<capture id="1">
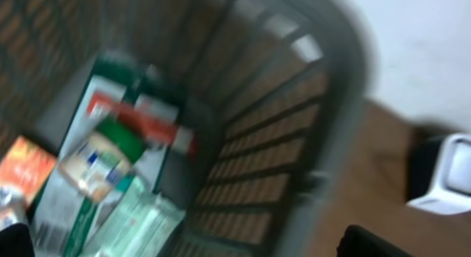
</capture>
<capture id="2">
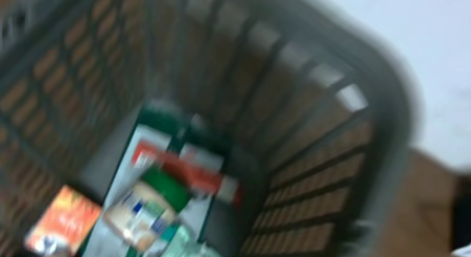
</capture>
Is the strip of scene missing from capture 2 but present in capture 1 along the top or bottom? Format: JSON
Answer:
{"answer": "bottom"}
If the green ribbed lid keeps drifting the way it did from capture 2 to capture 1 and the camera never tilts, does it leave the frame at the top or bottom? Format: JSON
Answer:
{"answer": "top"}
